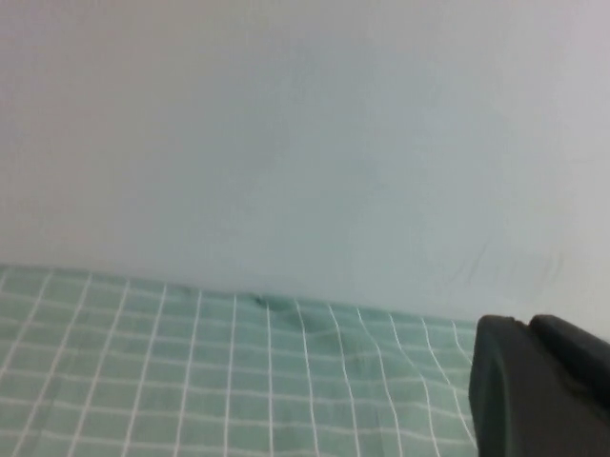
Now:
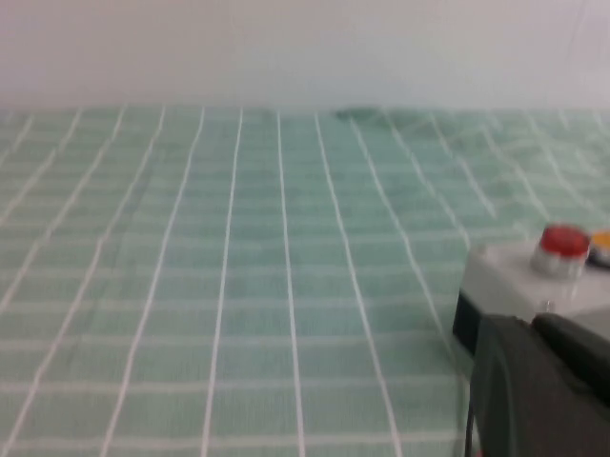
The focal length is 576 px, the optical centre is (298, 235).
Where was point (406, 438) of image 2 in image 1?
out of view
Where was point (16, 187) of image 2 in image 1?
out of view
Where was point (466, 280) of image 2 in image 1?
out of view
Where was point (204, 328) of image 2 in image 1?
out of view
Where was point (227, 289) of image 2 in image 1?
out of view
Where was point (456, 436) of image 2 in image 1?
out of view
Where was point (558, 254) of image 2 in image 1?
out of view
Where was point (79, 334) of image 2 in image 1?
out of view
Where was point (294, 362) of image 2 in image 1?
out of view
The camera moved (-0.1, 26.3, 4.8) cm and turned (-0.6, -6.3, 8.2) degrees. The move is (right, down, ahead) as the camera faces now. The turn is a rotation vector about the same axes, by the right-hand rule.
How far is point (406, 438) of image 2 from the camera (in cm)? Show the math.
Match in image 1: out of view, so can't triangulate
Depth by eye ≈ 29.7 cm
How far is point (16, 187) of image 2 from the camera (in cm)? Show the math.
Match in image 1: out of view, so can't triangulate
Depth by eye ≈ 55.4 cm
